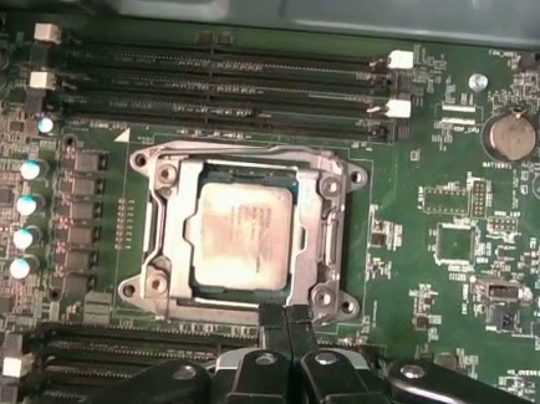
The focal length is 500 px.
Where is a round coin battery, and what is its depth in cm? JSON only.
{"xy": [505, 134], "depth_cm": 21.2}
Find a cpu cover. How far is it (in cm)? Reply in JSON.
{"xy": [326, 225], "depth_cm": 20.8}
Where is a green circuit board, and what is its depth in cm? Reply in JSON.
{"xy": [456, 244], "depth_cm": 21.5}
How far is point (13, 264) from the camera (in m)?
0.203
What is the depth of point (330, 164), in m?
0.213
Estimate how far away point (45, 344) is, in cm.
20.2
